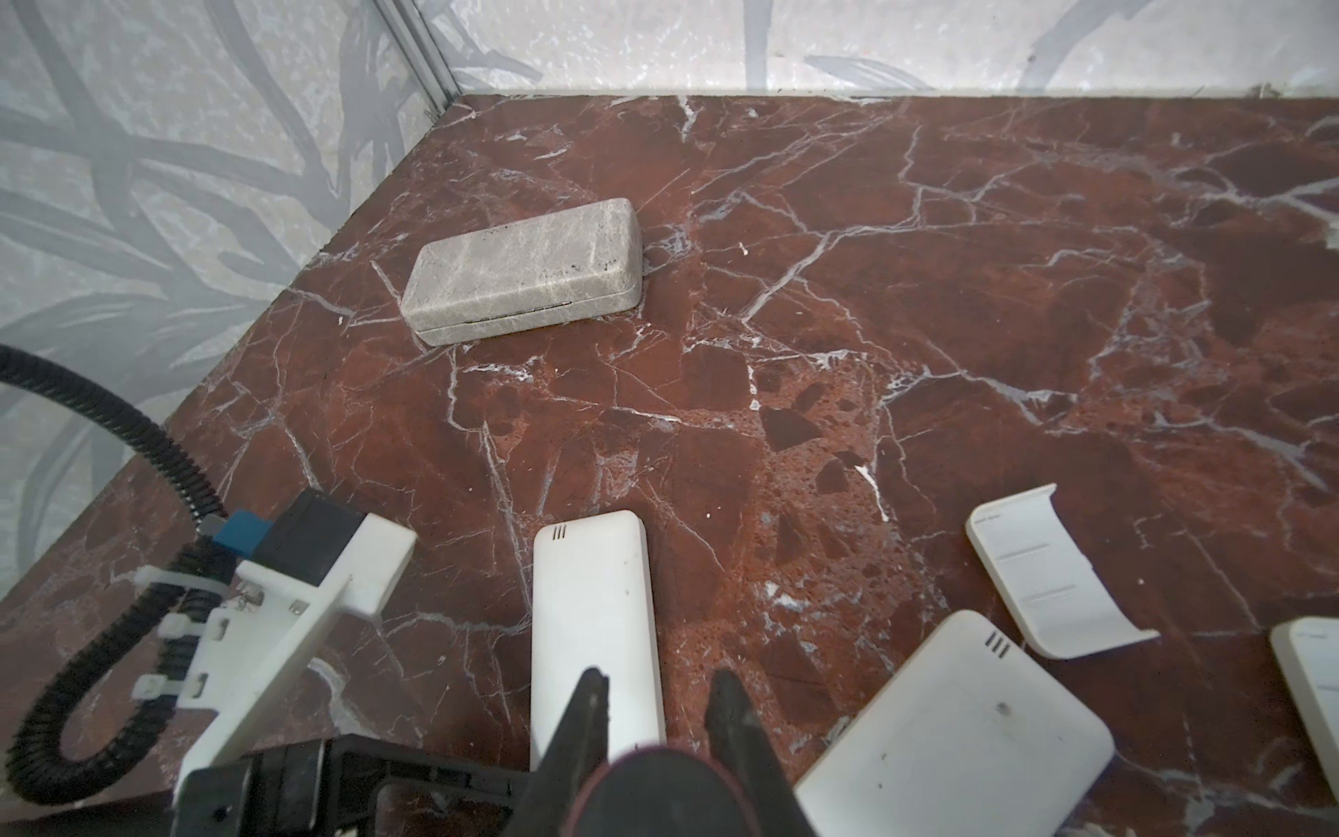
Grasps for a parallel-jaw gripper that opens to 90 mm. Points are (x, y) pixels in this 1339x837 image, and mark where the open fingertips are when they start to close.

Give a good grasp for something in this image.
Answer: [[976, 480], [1100, 697]]

